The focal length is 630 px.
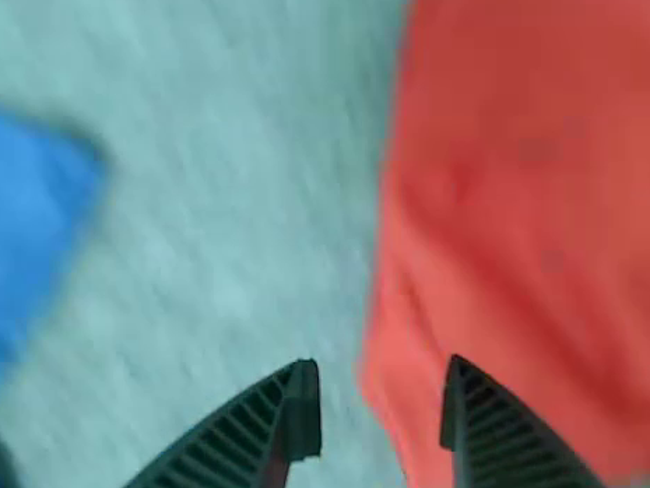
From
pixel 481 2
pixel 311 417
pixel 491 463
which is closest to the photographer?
pixel 491 463

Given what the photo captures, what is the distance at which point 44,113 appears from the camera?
8.73 inches

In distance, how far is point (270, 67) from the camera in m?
0.213

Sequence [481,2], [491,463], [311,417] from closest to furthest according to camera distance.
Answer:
[491,463] < [311,417] < [481,2]

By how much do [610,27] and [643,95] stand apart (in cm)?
2.3

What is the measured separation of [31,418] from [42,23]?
13.9 centimetres

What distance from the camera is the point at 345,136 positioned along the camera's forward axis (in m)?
0.212

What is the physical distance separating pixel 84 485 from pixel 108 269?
83 millimetres

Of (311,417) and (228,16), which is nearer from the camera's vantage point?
(311,417)

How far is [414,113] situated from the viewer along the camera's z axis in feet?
0.668

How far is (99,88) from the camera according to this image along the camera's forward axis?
0.219 metres

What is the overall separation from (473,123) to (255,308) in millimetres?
97

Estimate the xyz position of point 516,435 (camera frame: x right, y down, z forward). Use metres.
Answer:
(0.032, 0.032, 0.102)

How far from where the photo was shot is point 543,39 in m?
0.195

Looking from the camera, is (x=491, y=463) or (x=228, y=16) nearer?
(x=491, y=463)

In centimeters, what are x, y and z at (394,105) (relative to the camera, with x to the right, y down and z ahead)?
(2.3, -4.5, 20.6)

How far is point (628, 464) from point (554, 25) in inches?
5.64

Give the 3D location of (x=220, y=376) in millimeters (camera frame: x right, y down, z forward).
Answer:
(-38, 48, 226)

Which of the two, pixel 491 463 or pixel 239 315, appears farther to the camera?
pixel 239 315

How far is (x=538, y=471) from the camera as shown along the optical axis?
9.2 centimetres

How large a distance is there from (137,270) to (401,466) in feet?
0.385

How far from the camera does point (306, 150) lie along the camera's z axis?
0.702 ft

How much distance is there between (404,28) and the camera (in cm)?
20.8
